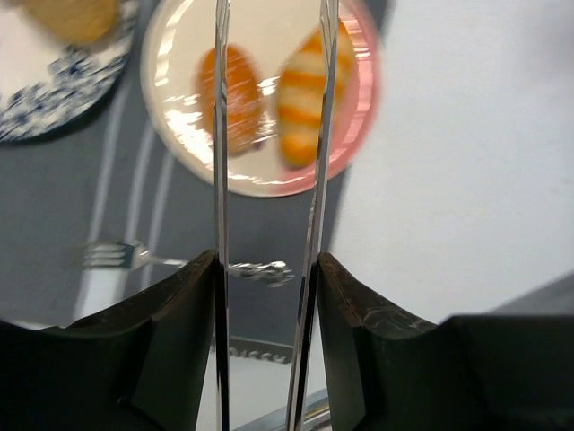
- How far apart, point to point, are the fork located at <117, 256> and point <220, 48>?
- 0.204 meters.
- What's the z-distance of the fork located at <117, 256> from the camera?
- 0.316 meters.
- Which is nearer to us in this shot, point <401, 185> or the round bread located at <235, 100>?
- The round bread located at <235, 100>.
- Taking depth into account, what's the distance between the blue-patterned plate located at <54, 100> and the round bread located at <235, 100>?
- 0.146 meters.
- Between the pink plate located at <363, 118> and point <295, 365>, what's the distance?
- 0.251 meters.
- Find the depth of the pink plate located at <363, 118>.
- 0.332 meters.
